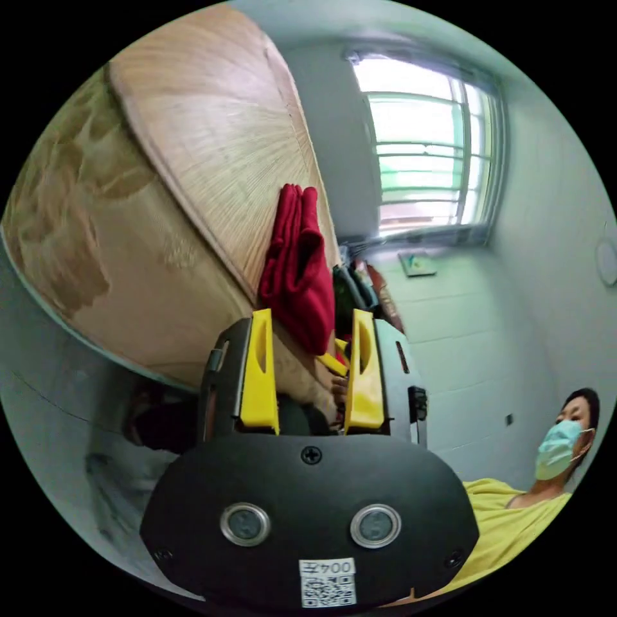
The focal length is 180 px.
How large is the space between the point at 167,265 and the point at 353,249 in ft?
10.04

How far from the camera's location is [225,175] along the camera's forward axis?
0.551ft

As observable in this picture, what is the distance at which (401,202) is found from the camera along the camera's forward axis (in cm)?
237.8

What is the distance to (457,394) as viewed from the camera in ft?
5.05

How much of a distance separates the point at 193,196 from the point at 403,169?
315.7 centimetres

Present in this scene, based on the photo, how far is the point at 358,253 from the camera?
2.91 m

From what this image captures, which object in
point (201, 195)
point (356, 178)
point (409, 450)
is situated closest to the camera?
point (409, 450)

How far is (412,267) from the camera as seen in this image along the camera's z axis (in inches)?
103.11

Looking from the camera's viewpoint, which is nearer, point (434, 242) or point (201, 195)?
point (201, 195)

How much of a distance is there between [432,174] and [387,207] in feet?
3.21

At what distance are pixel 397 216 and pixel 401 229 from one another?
0.801 ft

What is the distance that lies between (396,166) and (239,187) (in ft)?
9.86

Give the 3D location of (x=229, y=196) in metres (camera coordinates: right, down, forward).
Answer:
(-0.098, -0.143, 0.180)

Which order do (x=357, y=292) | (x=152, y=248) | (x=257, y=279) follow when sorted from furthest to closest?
(x=357, y=292), (x=257, y=279), (x=152, y=248)

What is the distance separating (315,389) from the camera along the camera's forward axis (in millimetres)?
496

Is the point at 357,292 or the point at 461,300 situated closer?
the point at 357,292

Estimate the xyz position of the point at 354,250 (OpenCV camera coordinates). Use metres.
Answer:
(0.746, -1.066, 2.874)

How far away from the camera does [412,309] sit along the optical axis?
89.31 inches

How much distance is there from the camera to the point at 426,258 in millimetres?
2637

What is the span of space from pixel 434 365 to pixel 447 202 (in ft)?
8.79

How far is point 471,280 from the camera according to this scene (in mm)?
2171

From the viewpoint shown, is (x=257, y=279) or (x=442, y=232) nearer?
(x=257, y=279)

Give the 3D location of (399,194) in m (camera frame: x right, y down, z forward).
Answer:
(1.421, -1.907, 2.299)
